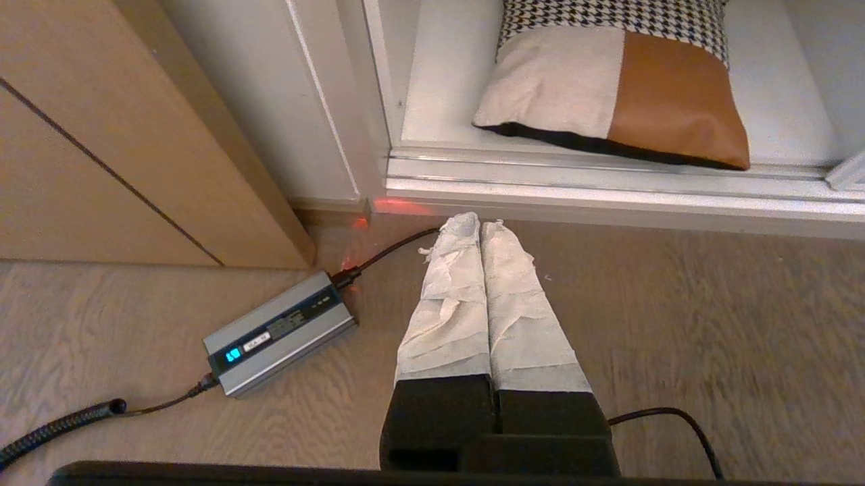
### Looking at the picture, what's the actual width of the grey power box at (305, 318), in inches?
roughly 4.0 inches

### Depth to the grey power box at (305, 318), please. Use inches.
roughly 26.5 inches

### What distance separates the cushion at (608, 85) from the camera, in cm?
roughly 66.4 centimeters

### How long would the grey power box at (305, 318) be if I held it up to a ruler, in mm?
roughly 212 millimeters

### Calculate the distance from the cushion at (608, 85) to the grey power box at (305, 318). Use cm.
roughly 58.4 centimeters

